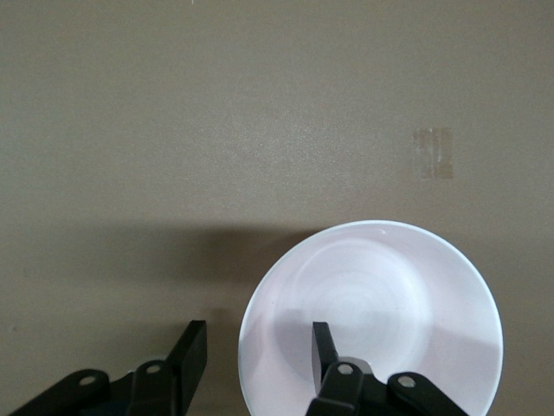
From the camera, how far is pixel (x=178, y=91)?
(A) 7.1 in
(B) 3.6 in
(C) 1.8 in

(A) 7.1 in

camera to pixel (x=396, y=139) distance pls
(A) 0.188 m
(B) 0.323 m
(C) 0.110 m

(A) 0.188 m

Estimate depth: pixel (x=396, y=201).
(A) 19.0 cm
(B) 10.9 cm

(A) 19.0 cm

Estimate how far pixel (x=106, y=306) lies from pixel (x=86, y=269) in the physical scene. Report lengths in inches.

0.9 in

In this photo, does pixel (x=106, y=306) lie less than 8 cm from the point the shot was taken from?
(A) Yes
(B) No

(B) No

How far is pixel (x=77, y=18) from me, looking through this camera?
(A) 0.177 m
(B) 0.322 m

(A) 0.177 m

